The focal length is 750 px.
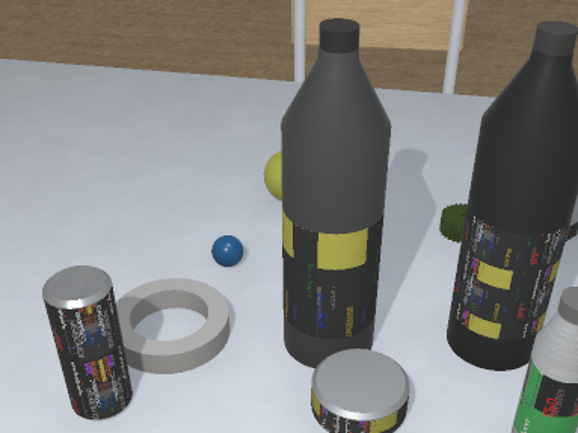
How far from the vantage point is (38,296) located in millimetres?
786

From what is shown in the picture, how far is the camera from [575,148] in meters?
0.565

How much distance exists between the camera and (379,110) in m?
0.580

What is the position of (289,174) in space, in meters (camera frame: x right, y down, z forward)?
(0.000, -0.034, 0.600)

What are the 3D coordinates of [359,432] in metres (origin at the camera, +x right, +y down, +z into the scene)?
(0.059, 0.179, 0.607)

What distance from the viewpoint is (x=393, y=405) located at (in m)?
0.608

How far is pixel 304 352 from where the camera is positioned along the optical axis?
68.8 centimetres

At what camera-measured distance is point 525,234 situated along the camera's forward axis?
1.979ft

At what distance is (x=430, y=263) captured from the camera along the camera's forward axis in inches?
32.72

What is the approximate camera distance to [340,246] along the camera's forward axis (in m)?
0.613
